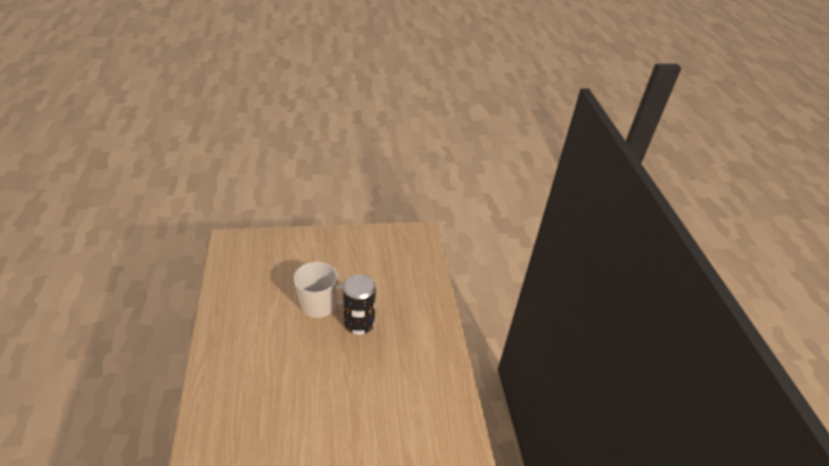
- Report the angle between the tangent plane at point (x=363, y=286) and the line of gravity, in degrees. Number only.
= 90
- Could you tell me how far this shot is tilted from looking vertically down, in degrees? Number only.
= 49
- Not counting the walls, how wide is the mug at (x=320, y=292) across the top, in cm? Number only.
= 8.7
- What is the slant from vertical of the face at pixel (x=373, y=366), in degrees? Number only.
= 90
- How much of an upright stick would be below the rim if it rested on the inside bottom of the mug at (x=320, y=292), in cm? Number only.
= 8.5
